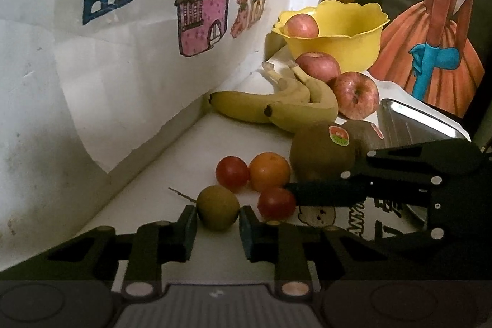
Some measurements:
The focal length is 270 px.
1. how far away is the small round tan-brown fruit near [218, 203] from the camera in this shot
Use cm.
16.0 cm
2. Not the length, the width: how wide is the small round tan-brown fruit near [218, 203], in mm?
28 mm
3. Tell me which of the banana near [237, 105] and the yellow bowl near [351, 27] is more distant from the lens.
The yellow bowl
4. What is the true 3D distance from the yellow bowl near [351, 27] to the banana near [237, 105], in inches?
14.3 in
